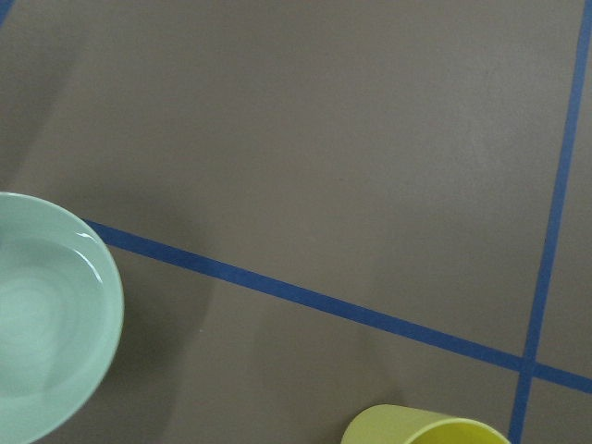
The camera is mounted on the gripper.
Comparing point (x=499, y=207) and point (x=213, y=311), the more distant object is point (x=499, y=207).
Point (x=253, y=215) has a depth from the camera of 26.7 cm.
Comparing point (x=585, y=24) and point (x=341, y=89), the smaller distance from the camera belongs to point (x=341, y=89).
